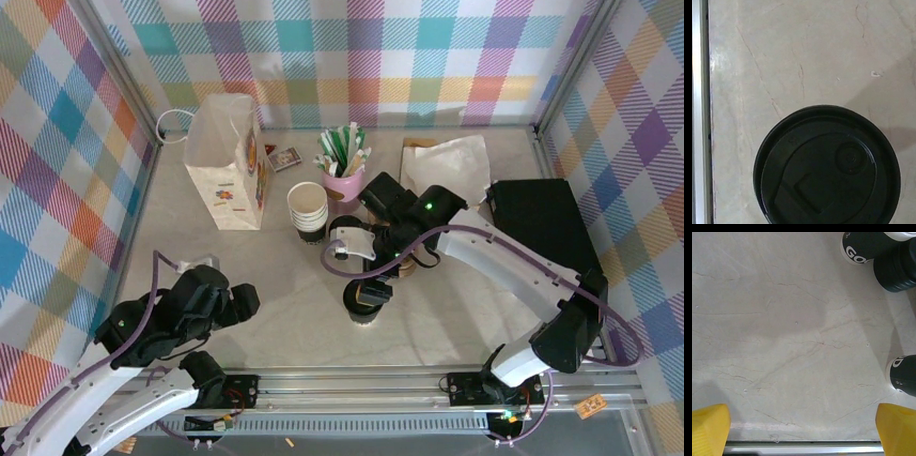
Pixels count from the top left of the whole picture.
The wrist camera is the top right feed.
Point <896, 197> — depth?
(A) 8.6cm
(B) 17.5cm
(C) 12.2cm
(D) 6.0cm
Answer: B
The round black lid at <826, 179> — depth?
(A) 34.2cm
(B) 68.0cm
(C) 17.2cm
Answer: C
Point <820, 15> — depth?
(A) 18.3cm
(B) 11.4cm
(C) 7.1cm
(D) 29.3cm
Answer: D
